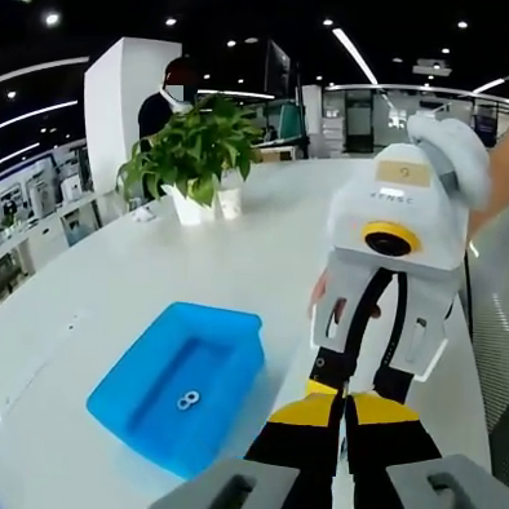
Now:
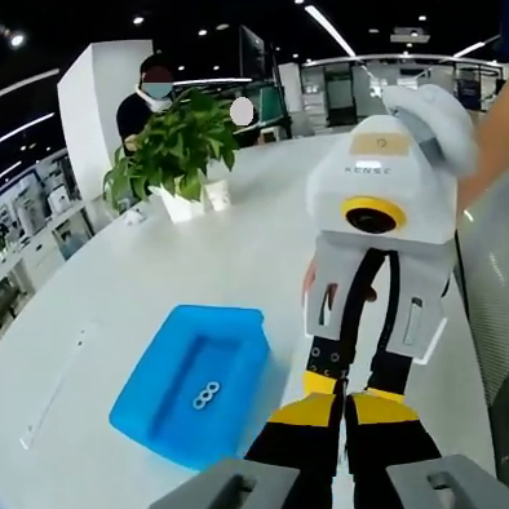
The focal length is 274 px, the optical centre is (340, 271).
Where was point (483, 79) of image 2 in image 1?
[500, 117]
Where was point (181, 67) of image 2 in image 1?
[207, 76]
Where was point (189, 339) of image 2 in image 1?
[181, 337]
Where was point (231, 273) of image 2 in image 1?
[234, 279]
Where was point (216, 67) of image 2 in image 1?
[241, 81]
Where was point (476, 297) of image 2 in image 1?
[481, 325]
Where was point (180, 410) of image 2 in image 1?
[163, 407]
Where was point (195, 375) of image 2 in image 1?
[184, 374]
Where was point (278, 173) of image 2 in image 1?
[291, 190]
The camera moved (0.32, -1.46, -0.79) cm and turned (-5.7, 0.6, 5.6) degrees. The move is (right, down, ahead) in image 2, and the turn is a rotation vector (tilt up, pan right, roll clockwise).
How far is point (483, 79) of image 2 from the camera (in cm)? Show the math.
Same point in image 1: (500, 117)
Lens distortion: too large to triangulate
Depth: about 396.5 cm
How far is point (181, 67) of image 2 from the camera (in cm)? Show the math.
Same point in image 1: (207, 76)
Lens distortion: too large to triangulate
Depth: about 334.6 cm
